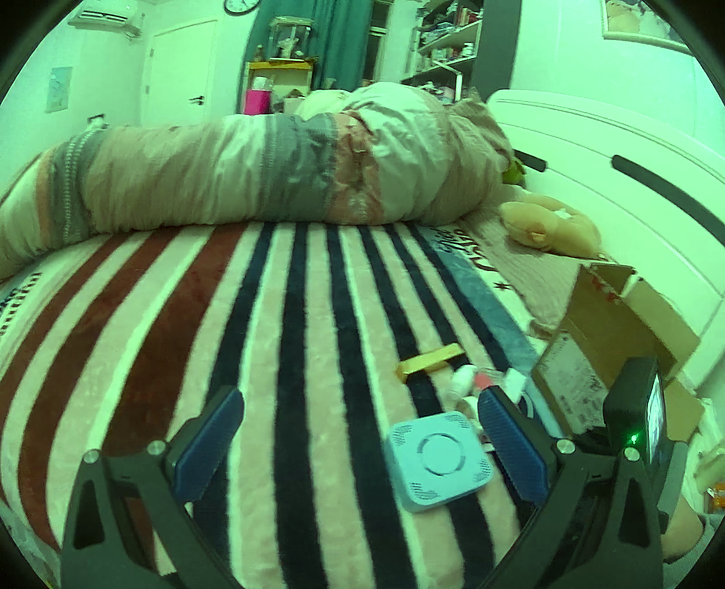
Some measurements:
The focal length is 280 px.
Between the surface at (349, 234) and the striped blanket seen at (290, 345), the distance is 34 cm.
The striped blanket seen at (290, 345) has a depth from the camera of 31 cm.
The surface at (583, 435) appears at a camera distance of 18 cm.
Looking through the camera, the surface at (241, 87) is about 188 cm away.
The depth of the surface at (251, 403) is 24 cm.
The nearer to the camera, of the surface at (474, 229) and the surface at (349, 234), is the surface at (349, 234).
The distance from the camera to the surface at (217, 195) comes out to 46 cm.
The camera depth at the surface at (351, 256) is 50 cm.
